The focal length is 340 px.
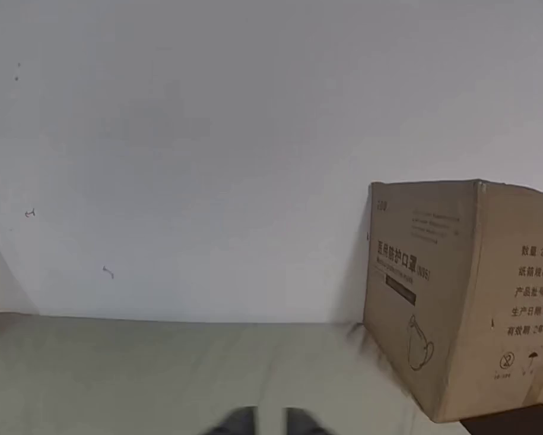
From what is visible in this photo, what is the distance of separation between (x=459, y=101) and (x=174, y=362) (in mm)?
1315

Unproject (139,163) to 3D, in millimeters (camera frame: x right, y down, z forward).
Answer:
(-447, -195, 1094)

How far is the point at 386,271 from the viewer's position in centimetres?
97.1

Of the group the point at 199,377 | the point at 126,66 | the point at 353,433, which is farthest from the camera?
the point at 126,66

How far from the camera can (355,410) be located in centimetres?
62.0

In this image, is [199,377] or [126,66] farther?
[126,66]

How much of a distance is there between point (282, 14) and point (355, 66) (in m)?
0.32

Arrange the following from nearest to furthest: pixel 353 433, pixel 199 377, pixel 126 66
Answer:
pixel 353 433 < pixel 199 377 < pixel 126 66

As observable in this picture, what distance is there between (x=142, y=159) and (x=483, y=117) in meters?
1.28

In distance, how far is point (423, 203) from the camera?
749 millimetres

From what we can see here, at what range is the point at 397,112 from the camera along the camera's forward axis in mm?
1124

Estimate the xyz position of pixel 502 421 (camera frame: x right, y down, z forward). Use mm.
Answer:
(512, 417, 527)

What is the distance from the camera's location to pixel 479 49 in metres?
1.11

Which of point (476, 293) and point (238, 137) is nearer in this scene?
point (476, 293)

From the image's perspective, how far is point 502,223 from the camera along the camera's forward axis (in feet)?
1.74

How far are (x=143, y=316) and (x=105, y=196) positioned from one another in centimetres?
45.1

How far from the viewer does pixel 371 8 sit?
108.6cm

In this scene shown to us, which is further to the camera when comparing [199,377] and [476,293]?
[199,377]

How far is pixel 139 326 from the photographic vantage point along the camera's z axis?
103.7 centimetres

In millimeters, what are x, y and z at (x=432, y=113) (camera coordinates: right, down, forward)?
(583, -397, 1128)

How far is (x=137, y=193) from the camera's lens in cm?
110.1

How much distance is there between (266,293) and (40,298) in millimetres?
892

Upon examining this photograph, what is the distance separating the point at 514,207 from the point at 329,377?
1.880 feet
